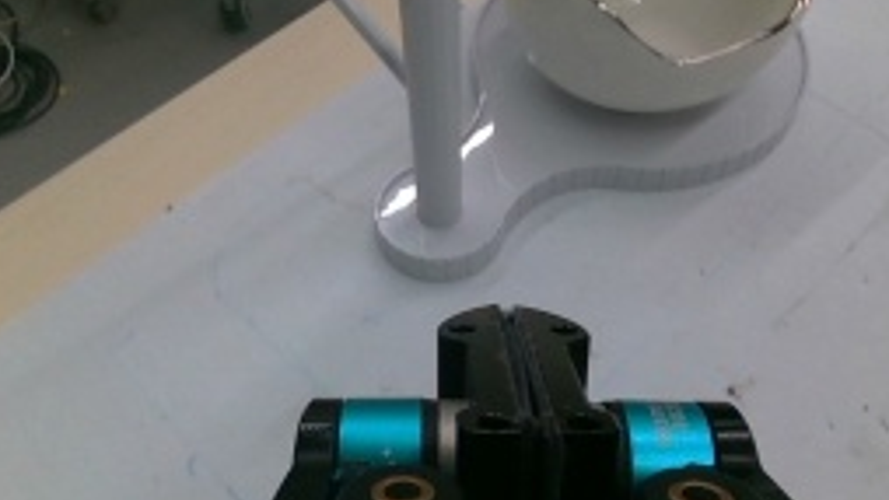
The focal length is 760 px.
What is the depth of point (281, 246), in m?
0.355
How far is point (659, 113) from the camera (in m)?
0.365
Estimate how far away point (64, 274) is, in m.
0.374
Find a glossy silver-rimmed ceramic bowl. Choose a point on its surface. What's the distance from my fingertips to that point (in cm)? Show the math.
Where the fingertips would meet: pixel (499, 386), depth ≈ 11.4 cm
Glossy silver-rimmed ceramic bowl: pixel (659, 1), depth ≈ 37.7 cm
Ahead = object depth − fingertip depth = 37.7 − 11.4 = 26.3 cm
Right of the fingertips ≈ 10.3 cm
Down from the fingertips ≈ -17.4 cm
Total distance = √(ahead² + right² + down²) = √(26.3² + 10.3² + (-17.4)²) = 33.2 cm
